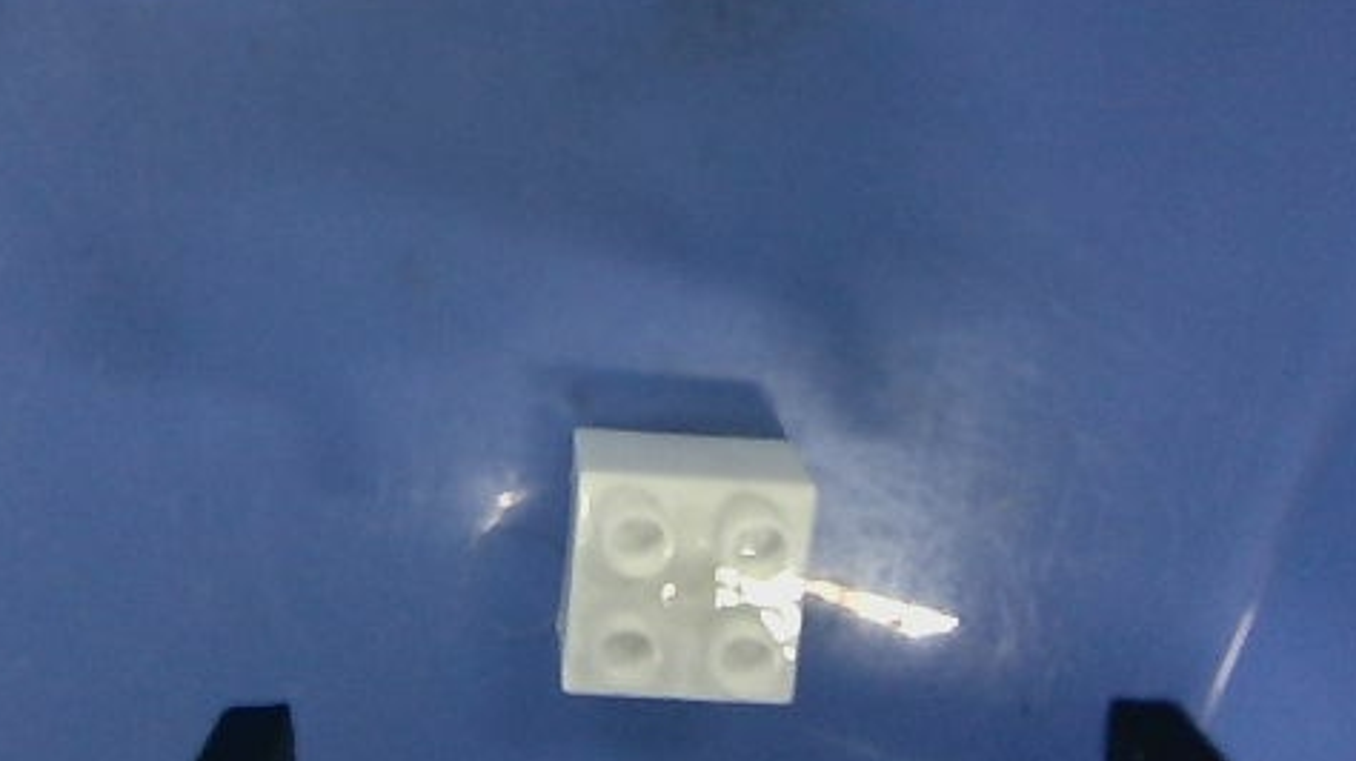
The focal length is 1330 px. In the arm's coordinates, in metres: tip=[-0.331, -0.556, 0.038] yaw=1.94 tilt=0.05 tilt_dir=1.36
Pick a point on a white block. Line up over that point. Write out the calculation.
White block: at (688, 524)
Where the gripper would land: (684, 622)
Gap right in the image: about 0.001 m
Gap up in the image: about 0.015 m
Image right, in the arm's axes = (cos(yaw), sin(yaw)) = (cos(1.94), sin(1.94)) = (-0.361, 0.933)
Image up, in the arm's axes = (-sin(yaw), cos(yaw)) = (-0.933, -0.361)
Move = gap right * image right + gap up * image up = 0.001 * (-0.361, 0.933) + 0.015 * (-0.933, -0.361) = (-0.014, -0.004) m
New position = tip + move = (-0.331, -0.556) + (-0.014, -0.004) = (-0.345, -0.560) m
Length of the move = sqrt((-0.014)^2 + (-0.004)^2) = 0.015 m
Already lined up (within 0.02 m)? 0.015 < 0.02, so yes
